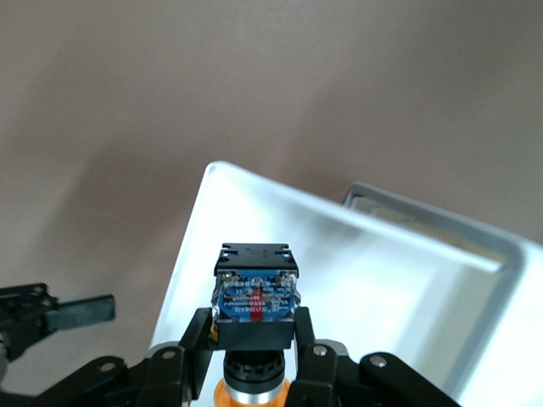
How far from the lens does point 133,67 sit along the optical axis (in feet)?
1.31

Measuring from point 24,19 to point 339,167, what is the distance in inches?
16.45

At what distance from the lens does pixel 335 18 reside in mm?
404

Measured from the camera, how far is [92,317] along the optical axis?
0.31 metres

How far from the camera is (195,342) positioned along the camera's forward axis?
12.6 centimetres

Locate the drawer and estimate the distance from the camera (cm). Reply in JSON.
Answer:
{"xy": [356, 271], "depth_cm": 22.7}

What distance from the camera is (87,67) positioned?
39.4 centimetres

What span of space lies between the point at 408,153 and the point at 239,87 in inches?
9.60

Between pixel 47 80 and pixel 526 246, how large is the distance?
1.633 ft

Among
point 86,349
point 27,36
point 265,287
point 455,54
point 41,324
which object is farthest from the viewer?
point 86,349

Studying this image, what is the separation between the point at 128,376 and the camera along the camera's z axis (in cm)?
11.0

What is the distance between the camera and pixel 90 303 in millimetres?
311

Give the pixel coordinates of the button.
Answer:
(254, 396)

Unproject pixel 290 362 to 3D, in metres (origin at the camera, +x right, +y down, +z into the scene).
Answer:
(0.011, 0.101, 0.208)

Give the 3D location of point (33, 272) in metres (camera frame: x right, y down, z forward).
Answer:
(-0.327, 0.092, 0.443)

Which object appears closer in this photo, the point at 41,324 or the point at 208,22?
the point at 41,324

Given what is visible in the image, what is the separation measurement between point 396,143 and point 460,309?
0.28 metres

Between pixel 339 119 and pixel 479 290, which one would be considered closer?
pixel 479 290

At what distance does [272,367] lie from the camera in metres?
0.15
